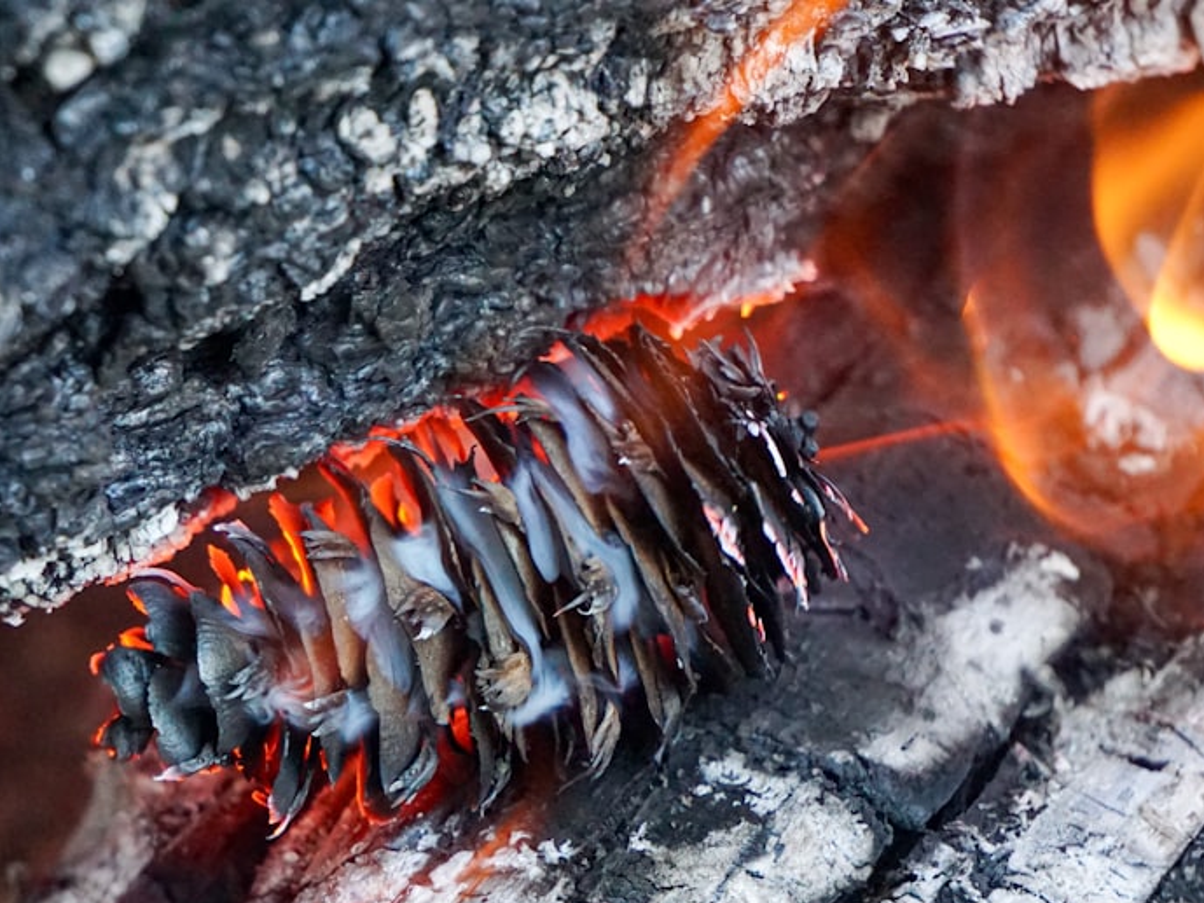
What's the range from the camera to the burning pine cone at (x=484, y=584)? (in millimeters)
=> 245 mm.
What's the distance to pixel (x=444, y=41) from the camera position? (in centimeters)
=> 21.9 cm.
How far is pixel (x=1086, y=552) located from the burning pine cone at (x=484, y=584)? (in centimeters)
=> 8.7 cm.
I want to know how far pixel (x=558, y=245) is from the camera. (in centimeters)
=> 26.4 cm.
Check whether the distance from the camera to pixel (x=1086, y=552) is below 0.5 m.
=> Yes.
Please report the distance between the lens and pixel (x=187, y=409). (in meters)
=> 0.243 m.
